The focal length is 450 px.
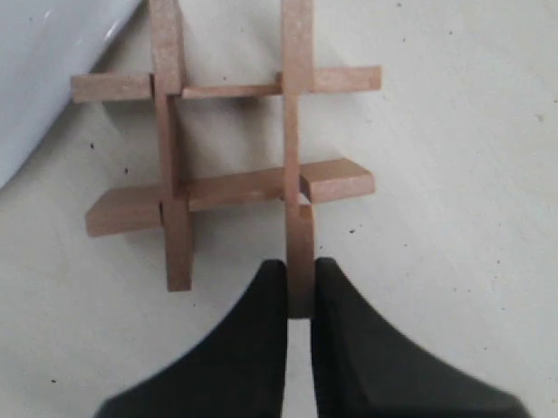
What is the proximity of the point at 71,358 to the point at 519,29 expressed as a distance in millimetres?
177

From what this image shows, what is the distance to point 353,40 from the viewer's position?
134 millimetres

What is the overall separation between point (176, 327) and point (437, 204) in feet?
0.315

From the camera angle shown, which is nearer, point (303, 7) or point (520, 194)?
point (303, 7)

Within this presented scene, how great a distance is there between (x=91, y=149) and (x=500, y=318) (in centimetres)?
15.2

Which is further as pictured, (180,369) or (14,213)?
(14,213)

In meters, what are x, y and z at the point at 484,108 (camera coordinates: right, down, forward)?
(0.067, -0.033, 0.146)

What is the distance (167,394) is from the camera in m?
0.059

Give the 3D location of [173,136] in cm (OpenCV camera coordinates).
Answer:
(-2.9, -2.0, 12.1)

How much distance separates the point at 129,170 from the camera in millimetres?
133

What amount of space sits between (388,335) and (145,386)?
41mm

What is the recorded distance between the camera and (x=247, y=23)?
0.420 ft

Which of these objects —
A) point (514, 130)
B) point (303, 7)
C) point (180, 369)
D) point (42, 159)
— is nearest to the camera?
point (180, 369)

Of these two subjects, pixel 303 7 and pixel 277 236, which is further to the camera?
pixel 277 236

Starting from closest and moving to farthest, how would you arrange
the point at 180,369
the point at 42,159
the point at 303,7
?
the point at 180,369, the point at 303,7, the point at 42,159

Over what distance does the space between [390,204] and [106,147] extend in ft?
0.299

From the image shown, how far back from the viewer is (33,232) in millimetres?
133

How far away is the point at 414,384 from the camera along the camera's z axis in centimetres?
6.1

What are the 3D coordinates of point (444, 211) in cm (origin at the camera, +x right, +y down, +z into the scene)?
(5.6, 0.1, 15.3)

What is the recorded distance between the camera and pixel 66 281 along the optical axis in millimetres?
138

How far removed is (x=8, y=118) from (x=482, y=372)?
18.0cm

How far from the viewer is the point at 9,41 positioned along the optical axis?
119mm

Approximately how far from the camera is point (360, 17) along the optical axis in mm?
133
